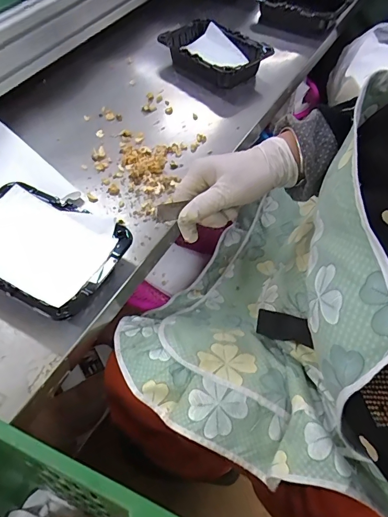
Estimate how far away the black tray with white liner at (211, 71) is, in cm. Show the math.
Endpoints: (161, 33), (255, 74)
Actual size ≈ 18.9 cm
Size in the image = sqrt((255 - 161)^2 + (74 - 33)^2) = 103 px
Focal length ≈ 380 px
Distance = focal length * actual size / size in the image = 380 * 18.9 / 103 = 69.7 cm
